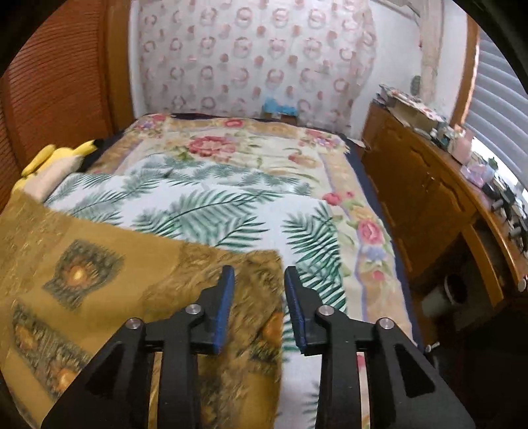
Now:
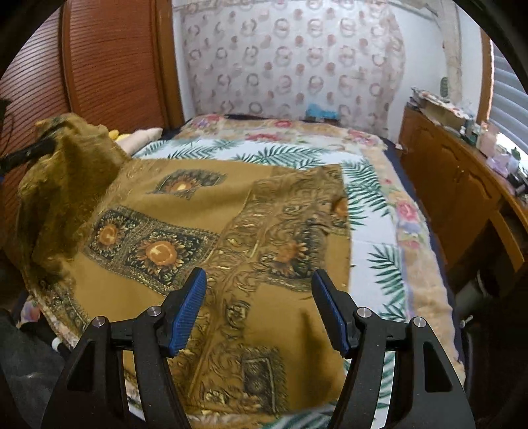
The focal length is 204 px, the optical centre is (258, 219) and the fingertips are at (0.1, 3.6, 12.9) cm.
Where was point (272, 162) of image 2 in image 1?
[186, 226]
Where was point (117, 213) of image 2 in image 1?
[26, 315]
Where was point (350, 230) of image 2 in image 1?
[281, 367]
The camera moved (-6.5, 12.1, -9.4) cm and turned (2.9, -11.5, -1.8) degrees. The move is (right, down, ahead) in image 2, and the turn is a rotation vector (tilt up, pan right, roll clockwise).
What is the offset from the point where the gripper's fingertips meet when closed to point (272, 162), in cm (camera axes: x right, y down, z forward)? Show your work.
Match in image 1: (186, 226)
Lens distortion: small
Without the rotation = (186, 226) rotated by (-2.9, 11.5, 1.8) degrees = (229, 234)
Parallax in y = 234 - 162 = 72 px
Pixels from centre = 234 - 219 = 15 px
Depth = (focal length * move down - pixels from centre * move ahead) / parallax = (204 * 12.1 - 15 * (-9.4)) / 72 = (2468.4 - (-141)) / 72 = 2609.4 / 72 = 36.2 cm
Right of the camera: about 2.6 cm
Down from the camera: about -10.4 cm
From the fingertips = (right, down, depth) - fingertips = (2.6, -10.4, 36.2) - (0.1, 3.6, 12.9) = (2.5, -14.0, 23.3) cm
Would closing now pinch that exact spot? no
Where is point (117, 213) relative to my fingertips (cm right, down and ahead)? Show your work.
Match in image 1: (26, 315)
Lens distortion: too large to triangulate
Depth by eye: about 23.2 cm
Right of the camera: about -19.4 cm
Down from the camera: about -0.8 cm
From the fingertips = (right, down, depth) - fingertips = (-19.4, -0.8, 23.2) - (0.1, 3.6, 12.9) = (-19.5, -4.4, 10.3) cm
Would closing now pinch that exact spot? no
